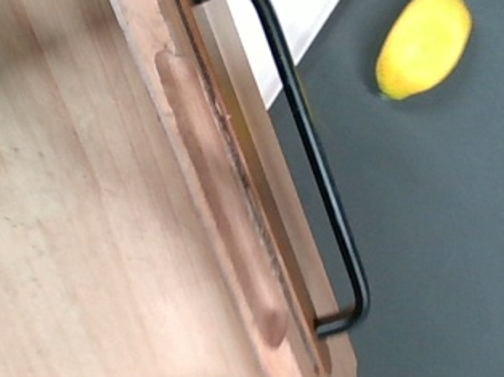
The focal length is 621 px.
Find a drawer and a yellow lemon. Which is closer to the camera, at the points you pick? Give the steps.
Drawer: at (29, 228), depth ≈ 35.2 cm
Yellow lemon: at (424, 42), depth ≈ 44.3 cm
Depths: 35.2 < 44.3
Closer to the camera: drawer
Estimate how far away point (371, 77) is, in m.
0.499
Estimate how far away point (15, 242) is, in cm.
35.8
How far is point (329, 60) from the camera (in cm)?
50.2
